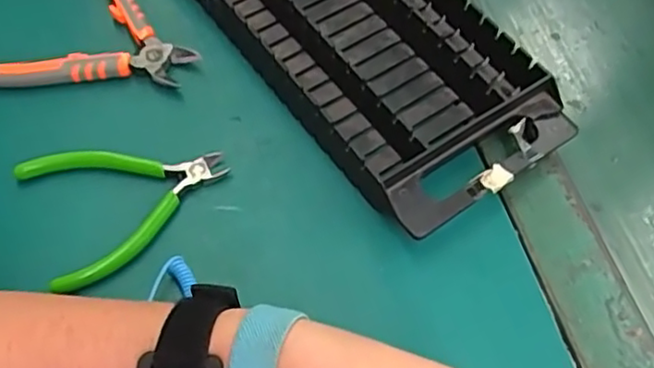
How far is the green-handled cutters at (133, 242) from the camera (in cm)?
37.2
